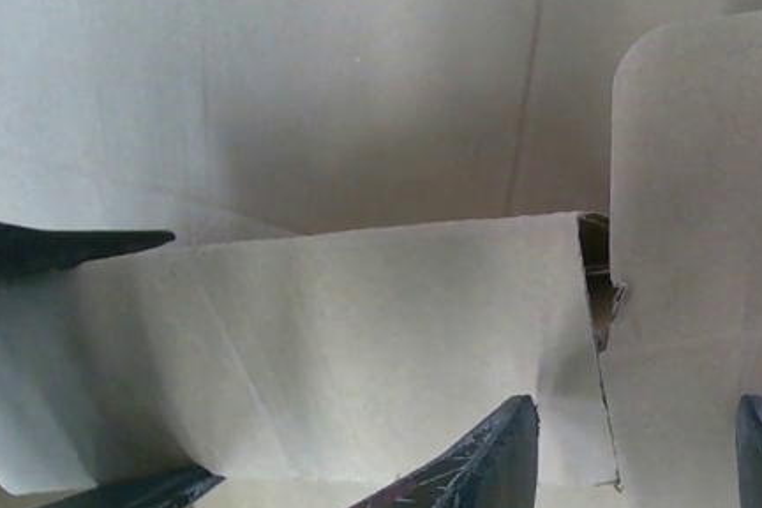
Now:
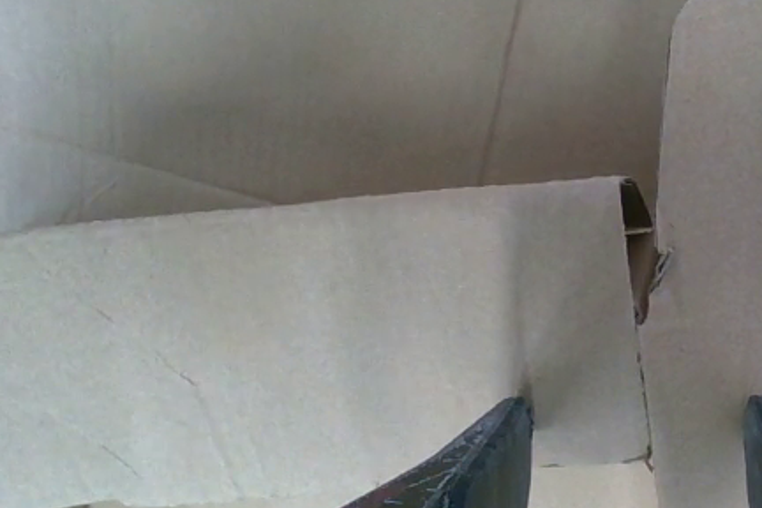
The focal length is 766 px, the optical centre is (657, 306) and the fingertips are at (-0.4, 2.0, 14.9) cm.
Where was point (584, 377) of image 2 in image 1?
[554, 398]
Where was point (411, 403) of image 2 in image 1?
[413, 412]
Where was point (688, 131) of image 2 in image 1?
[634, 173]
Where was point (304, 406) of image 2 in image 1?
[334, 407]
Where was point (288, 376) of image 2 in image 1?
[319, 381]
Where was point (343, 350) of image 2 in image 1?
[356, 361]
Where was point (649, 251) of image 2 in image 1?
[607, 284]
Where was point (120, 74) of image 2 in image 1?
[214, 137]
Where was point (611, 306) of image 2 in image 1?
[573, 332]
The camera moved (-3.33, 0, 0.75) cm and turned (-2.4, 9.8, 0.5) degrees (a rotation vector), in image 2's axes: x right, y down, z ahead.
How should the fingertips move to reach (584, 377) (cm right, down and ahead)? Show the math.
In image 1: (554, 398)
Lens distortion: small
Without the rotation = (554, 398) rotated by (2.4, -9.8, -0.5) degrees = (418, 370)
Shift in x = 418 − 584 = -166 px
Pixels from centre = 418 − 657 = -239 px
Depth = (focal length × move right − pixels from centre × move ahead) / shift = (766 × (-3.33) − (-239) × 0.75) / (-166) = (-2550.78 − (-179.25)) / (-166) = -2371.53 / (-166) = 14.3 cm
Right of the camera = (x − centre x) × depth / focal length = (584 − 657) × 14.3 / 766 = -1.4 cm
Down from the camera = (y − centre y) × depth / focal length = (377 − 306) × 14.3 / 766 = 1.3 cm
From the fingertips = (right, down, depth) − fingertips = (-1.4, 1.3, 14.3) − (-0.4, 2.0, 14.9) = (-1.0, -0.7, -0.6) cm
Between the fingers? yes
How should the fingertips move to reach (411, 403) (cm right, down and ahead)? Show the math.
In image 1: (413, 412)
Lens distortion: small
Without the rotation = (413, 412) rotated by (2.4, -9.8, -0.5) degrees = (261, 389)
Shift in x = 261 − 411 = -150 px
Pixels from centre = 261 − 657 = -396 px
Depth = (focal length × move right − pixels from centre × move ahead) / shift = (766 × (-3.33) − (-396) × 0.75) / (-150) = (-2550.78 − (-297)) / (-150) = -2253.78 / (-150) = 15.0 cm
Right of the camera = (x − centre x) × depth / focal length = (411 − 657) × 15.0 / 766 = -4.8 cm
Down from the camera = (y − centre y) × depth / focal length = (403 − 306) × 15.0 / 766 = 1.9 cm
From the fingertips = (right, down, depth) − fingertips = (-4.8, 1.9, 15.0) − (-0.4, 2.0, 14.9) = (-4.4, -0.1, 0.1) cm
Between the fingers? maybe
